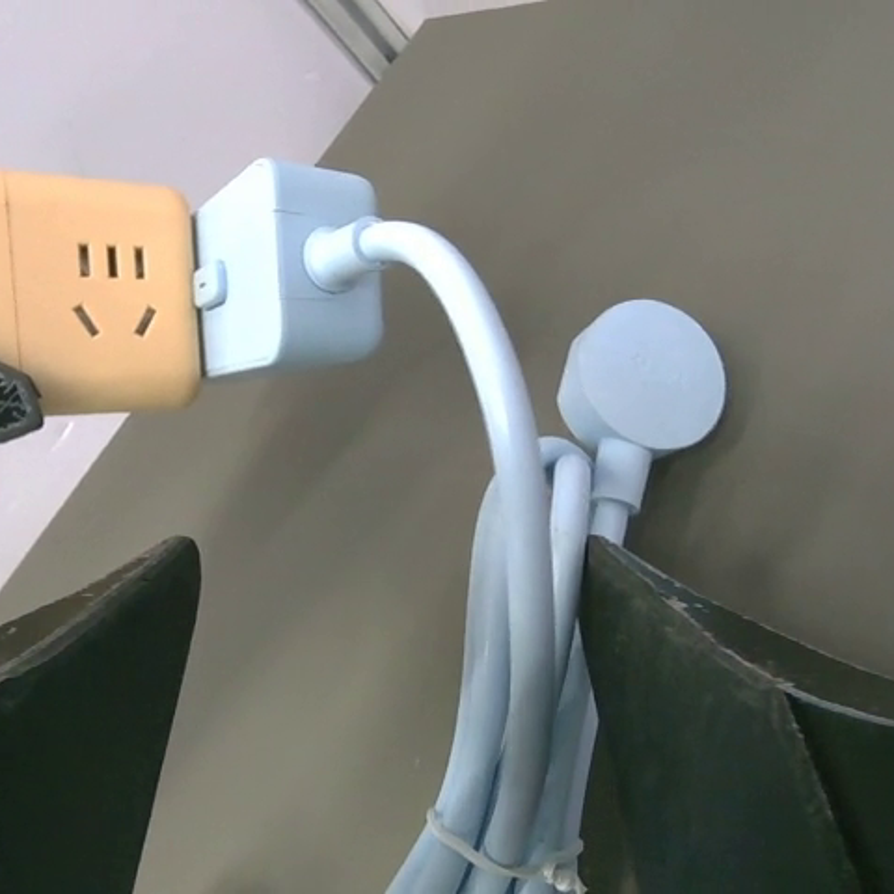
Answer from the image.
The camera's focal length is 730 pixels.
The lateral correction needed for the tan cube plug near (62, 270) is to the left.
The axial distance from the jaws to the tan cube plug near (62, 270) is 2.2 in.
